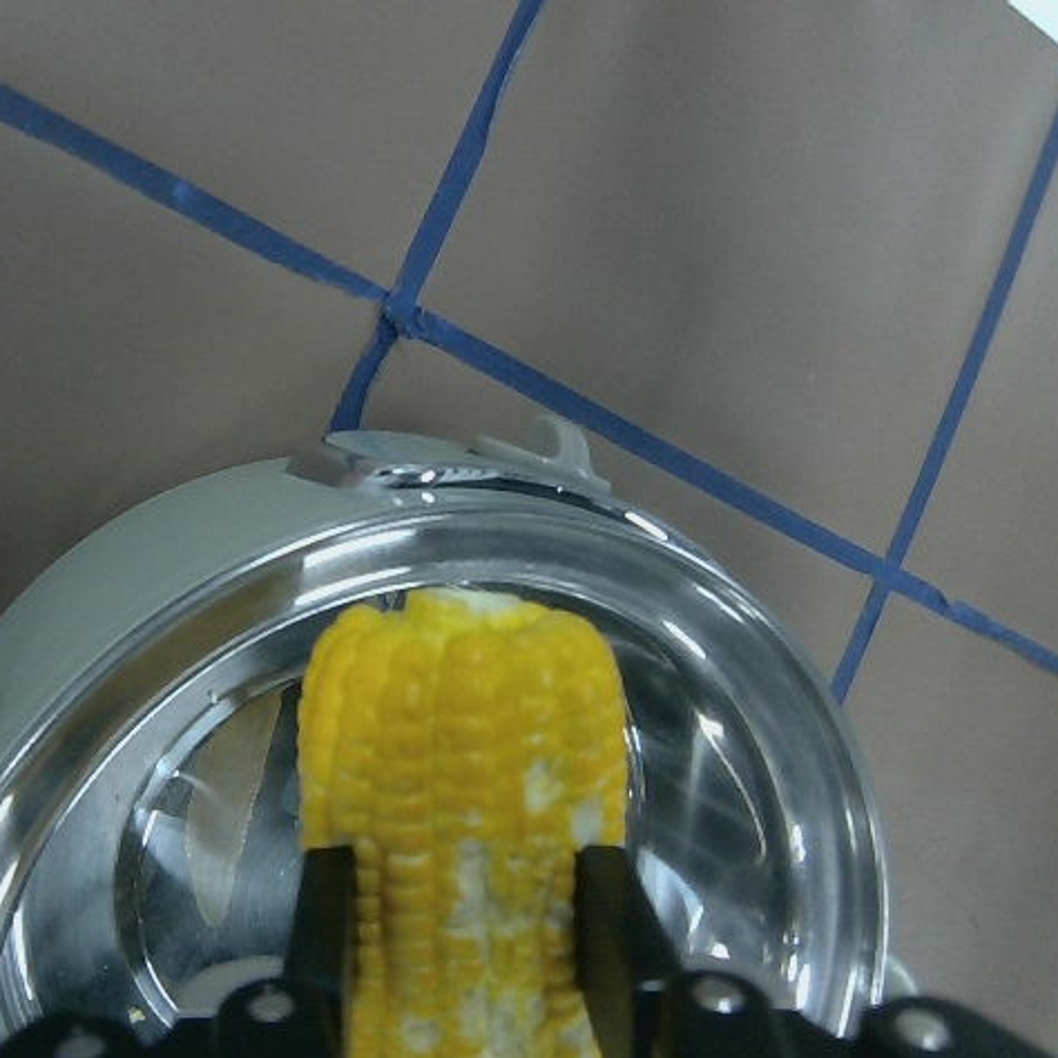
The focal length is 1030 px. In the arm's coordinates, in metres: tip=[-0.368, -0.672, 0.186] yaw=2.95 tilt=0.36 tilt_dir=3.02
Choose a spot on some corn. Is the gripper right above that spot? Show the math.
Corn: pixel (460, 715)
Spot straight below the gripper: (445, 895)
Offset right in the picture ≈ 0.005 m
Offset up in the picture ≈ 0.028 m
Picture right, in the arm's axes = (cos(yaw), sin(yaw)) = (cos(2.95), sin(2.95)) = (-0.982, 0.190)
Picture up, in the arm's axes = (-sin(yaw), cos(yaw)) = (-0.190, -0.982)
Move = offset right × picture right + offset up × picture up = 0.005 × (-0.982, 0.190) + 0.028 × (-0.190, -0.982) = (-0.010, -0.027) m
Goal = tip + move = (-0.368, -0.672) + (-0.010, -0.027) = (-0.378, -0.699) m
Length of the move = √((-0.010)² + (-0.027)²) = 0.029 m
Lined up (within 0.02 m)? 0.029 ≥ 0.02, so no
